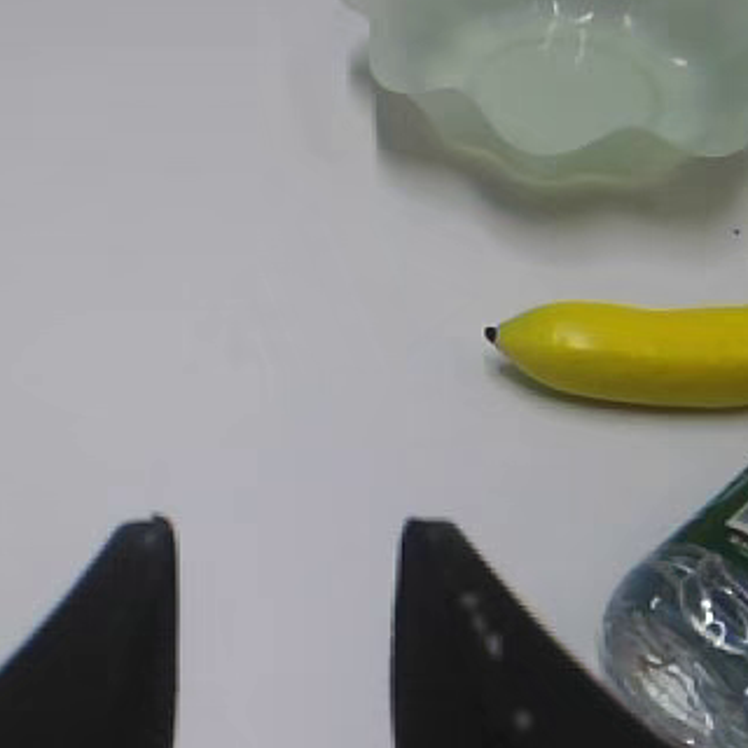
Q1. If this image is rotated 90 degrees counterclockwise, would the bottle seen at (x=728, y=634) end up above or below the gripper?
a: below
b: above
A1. b: above

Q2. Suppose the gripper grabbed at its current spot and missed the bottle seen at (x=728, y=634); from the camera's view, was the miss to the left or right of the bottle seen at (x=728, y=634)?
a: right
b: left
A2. b: left

